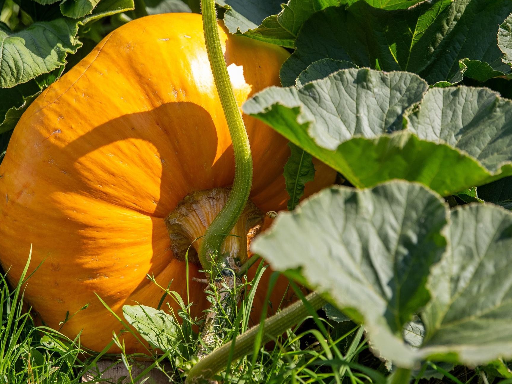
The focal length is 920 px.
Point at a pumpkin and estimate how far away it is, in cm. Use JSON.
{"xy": [130, 175], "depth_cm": 102.7}
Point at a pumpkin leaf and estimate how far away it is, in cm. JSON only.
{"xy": [402, 128], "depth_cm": 89.1}
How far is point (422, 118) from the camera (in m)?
0.88
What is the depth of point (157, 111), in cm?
103.2
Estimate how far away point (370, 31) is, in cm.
108.5
